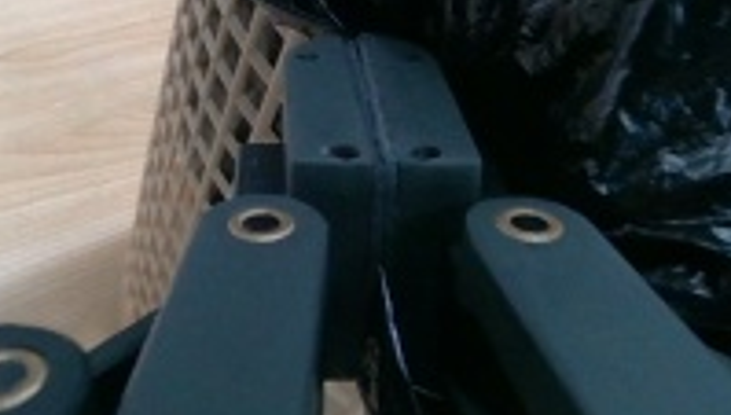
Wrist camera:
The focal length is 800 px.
Prompt: Which is the far one, the spot at pixel x=383, y=123 or the spot at pixel x=141, y=56?
Response: Farther: the spot at pixel x=141, y=56

Prompt: Need depth of the spot at pixel x=354, y=34 from the camera. (in cm)
Response: 12.2 centimetres, roughly.

Prompt: depth check: the spot at pixel x=615, y=174 vs the spot at pixel x=258, y=53, which is farther
Response: Probably the spot at pixel x=258, y=53.

Prompt: Does the spot at pixel x=317, y=163 lie farther from the camera than the spot at pixel x=174, y=365?
Response: yes

